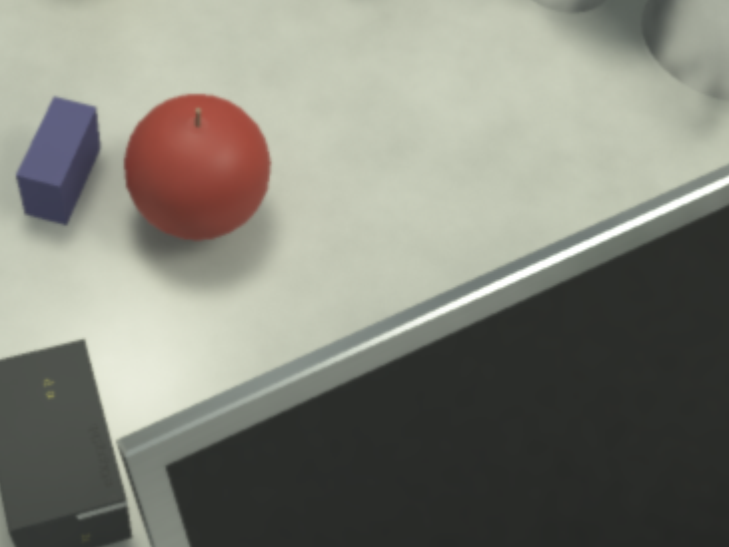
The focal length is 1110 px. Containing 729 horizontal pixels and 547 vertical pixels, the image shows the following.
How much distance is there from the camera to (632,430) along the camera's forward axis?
0.38 meters

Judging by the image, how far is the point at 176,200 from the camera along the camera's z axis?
477 mm

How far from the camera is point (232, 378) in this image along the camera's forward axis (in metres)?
0.49

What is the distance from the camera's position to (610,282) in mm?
343

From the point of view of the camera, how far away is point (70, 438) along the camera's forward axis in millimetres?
415

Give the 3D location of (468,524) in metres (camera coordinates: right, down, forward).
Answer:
(0.033, 0.080, 0.359)

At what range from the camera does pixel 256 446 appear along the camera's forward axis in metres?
0.30

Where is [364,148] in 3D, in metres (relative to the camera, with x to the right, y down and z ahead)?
(0.000, -0.063, 0.563)

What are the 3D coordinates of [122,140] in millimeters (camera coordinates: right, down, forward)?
(-120, -66, 546)

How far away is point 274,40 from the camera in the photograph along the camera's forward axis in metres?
0.59

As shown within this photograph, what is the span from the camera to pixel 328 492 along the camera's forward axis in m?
0.32

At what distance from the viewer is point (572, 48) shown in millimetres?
616
